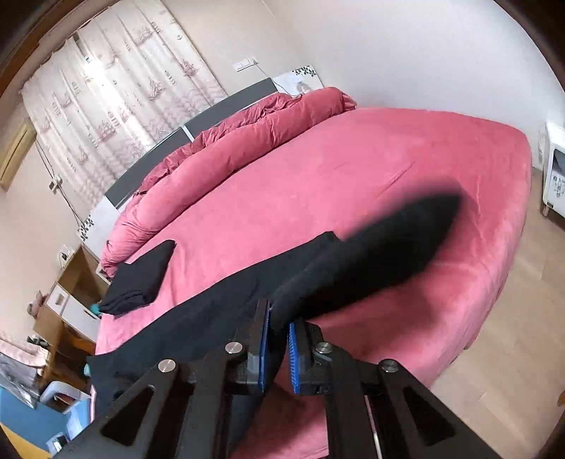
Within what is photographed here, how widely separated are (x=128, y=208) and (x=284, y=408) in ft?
4.143

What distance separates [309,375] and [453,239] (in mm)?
278

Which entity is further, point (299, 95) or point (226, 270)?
point (299, 95)

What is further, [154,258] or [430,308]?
[154,258]

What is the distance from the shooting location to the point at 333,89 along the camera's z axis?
0.906 m

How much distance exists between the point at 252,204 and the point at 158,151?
1.511 m

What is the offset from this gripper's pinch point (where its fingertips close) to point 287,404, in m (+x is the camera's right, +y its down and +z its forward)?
(0.009, 0.139, 0.066)

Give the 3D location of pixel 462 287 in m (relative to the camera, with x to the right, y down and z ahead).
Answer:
(0.211, 0.048, 0.181)

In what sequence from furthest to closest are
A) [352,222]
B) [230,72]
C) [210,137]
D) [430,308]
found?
[230,72], [210,137], [352,222], [430,308]

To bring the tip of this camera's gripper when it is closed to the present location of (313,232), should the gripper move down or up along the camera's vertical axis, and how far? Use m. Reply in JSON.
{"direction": "up", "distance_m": 0.061}

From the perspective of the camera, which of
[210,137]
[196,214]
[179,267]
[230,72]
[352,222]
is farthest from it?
[230,72]

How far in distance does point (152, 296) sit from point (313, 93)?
112.5 cm

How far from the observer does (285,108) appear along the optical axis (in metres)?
0.894

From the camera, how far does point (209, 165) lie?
873 millimetres

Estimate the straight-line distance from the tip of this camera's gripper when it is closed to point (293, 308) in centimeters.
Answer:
2.2

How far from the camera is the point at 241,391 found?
2.61 inches

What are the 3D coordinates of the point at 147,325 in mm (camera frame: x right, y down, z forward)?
(-306, 183, 415)

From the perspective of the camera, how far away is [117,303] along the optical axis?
19.50 inches

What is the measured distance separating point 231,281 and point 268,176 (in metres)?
0.415

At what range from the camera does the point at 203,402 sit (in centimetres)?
4.9

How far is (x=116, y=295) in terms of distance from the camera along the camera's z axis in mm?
494

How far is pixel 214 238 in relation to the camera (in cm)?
53.6

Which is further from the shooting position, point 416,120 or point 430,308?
point 416,120

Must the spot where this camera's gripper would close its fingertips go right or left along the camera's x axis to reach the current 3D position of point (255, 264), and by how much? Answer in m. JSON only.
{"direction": "left", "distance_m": 0.042}

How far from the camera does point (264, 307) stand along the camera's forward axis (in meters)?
0.109

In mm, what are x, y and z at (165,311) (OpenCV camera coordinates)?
(-247, 144, 413)

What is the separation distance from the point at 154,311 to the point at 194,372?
0.464m
